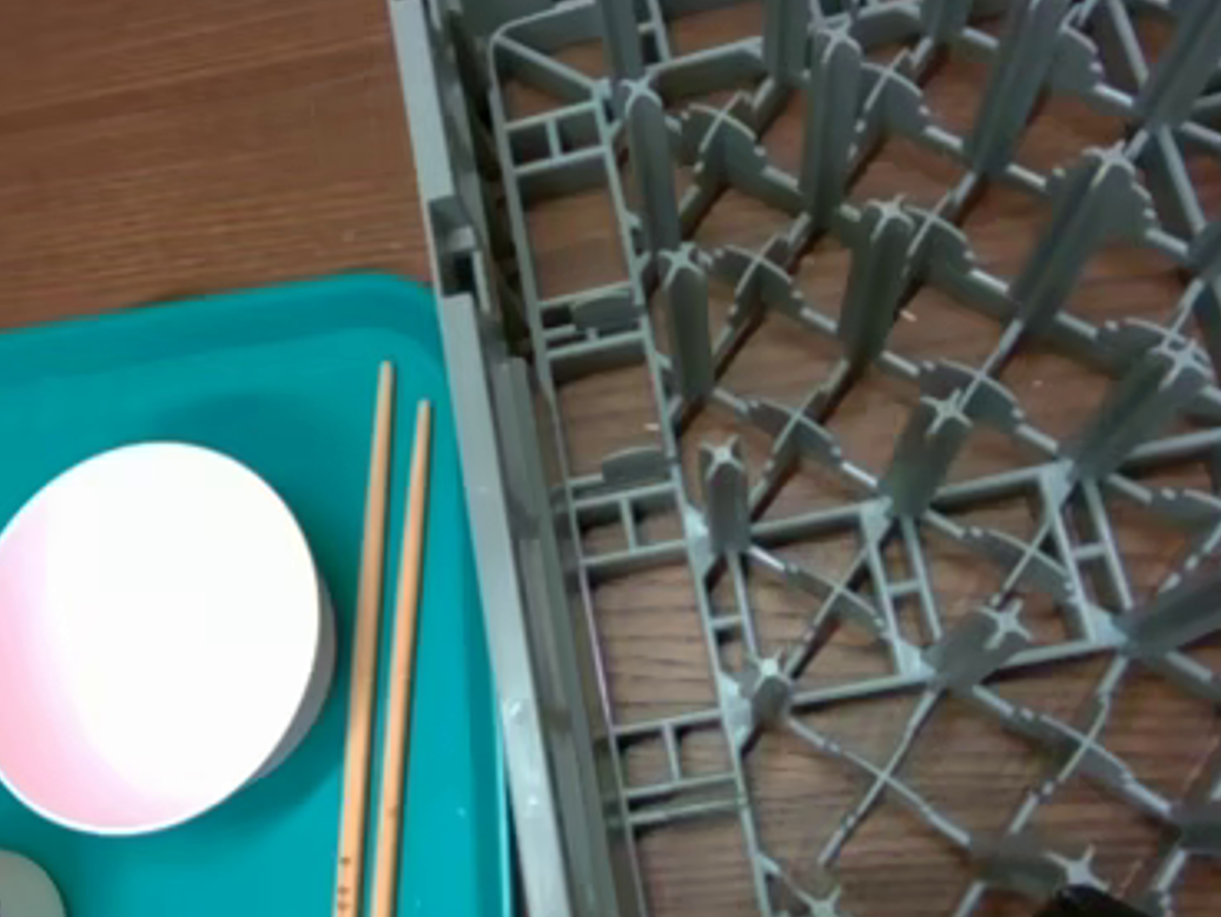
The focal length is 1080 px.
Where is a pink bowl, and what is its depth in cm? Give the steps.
Position in the image: (143, 637)
Endpoints: (42, 491), (240, 789)
Span in pixels = sqrt((240 - 42)^2 + (789 - 491)^2) = 358 px
Physical span ≈ 11.5 cm
Distance from the camera = focal length * physical span / span in pixels = 1080 * 11.5 / 358 = 34.7 cm
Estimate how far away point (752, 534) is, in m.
0.33
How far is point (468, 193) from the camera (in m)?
0.30
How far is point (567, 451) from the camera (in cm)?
36.2
